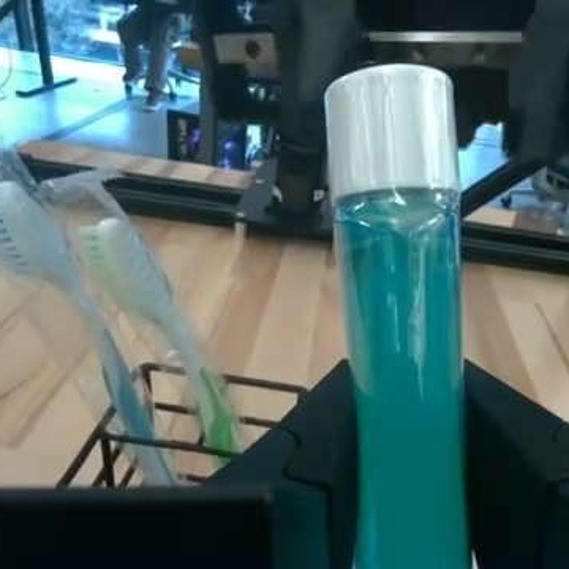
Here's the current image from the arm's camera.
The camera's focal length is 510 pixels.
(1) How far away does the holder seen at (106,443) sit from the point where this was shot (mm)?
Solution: Roughly 179 mm from the viewpoint.
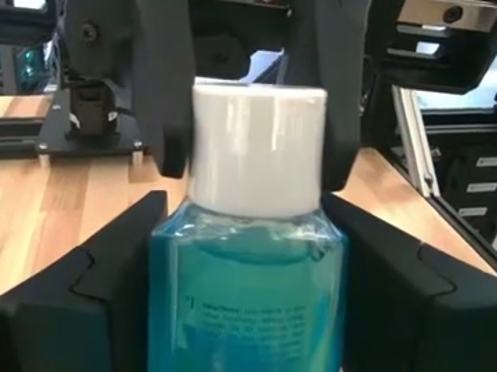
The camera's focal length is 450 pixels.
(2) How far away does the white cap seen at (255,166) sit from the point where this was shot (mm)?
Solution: Roughly 73 mm from the viewpoint.
